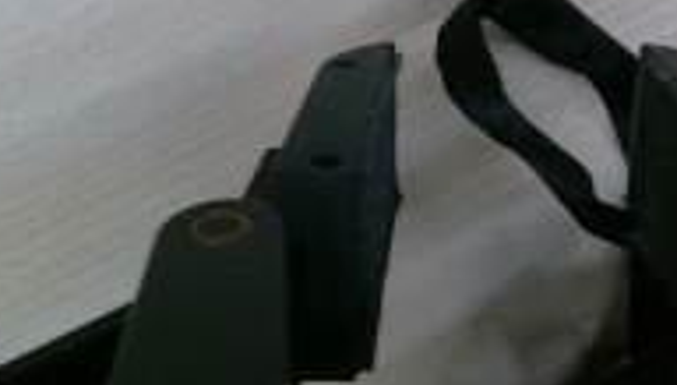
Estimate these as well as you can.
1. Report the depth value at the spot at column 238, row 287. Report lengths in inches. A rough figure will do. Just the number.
3
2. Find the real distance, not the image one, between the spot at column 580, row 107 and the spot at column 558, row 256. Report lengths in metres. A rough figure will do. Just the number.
0.03
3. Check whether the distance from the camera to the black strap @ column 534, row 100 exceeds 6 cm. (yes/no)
yes
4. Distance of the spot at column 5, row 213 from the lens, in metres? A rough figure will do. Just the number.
0.14
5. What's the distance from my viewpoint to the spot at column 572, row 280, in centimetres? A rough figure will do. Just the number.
14
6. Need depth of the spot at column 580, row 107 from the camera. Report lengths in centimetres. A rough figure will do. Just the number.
14
